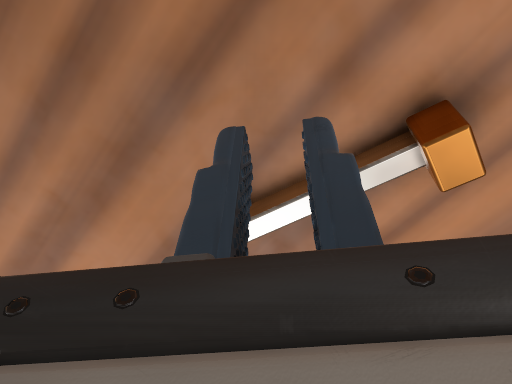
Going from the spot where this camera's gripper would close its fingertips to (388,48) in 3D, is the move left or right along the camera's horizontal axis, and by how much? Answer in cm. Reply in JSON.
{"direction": "right", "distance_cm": 4.8}

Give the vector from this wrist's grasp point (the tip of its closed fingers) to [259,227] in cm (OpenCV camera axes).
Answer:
(-0.6, 3.6, 5.3)

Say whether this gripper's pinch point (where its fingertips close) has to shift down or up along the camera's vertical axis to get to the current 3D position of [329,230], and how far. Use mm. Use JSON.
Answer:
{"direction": "down", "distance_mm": 27}

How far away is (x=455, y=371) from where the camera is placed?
54mm

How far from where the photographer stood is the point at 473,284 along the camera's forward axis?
6.6 cm

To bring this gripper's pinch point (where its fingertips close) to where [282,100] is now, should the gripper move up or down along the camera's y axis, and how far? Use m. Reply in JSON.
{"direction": "up", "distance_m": 0.023}

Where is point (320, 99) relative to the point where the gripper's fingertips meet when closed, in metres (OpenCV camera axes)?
(0.021, -0.024, 0.028)

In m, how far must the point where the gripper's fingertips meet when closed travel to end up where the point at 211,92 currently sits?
0.048

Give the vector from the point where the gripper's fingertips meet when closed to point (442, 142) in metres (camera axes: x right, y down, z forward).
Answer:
(0.067, -0.002, 0.007)

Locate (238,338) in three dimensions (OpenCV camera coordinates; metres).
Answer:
(-0.003, 0.022, 0.064)

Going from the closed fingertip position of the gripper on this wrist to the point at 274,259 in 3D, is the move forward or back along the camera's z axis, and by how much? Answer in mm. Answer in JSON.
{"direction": "back", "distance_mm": 85}

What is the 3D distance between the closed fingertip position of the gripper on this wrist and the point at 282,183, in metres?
0.056

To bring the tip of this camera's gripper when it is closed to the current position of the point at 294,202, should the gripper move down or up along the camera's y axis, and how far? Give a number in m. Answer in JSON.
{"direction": "down", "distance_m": 0.023}

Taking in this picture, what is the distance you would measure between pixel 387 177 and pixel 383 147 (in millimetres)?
14

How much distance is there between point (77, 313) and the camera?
7.3cm

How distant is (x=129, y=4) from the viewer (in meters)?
0.170

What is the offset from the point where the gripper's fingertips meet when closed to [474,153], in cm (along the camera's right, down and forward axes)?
(8.2, 0.2, 1.0)

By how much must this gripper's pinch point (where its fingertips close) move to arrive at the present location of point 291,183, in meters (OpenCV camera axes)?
(0.010, 0.014, 0.054)

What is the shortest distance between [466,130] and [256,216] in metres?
0.102

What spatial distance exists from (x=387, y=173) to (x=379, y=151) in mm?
11
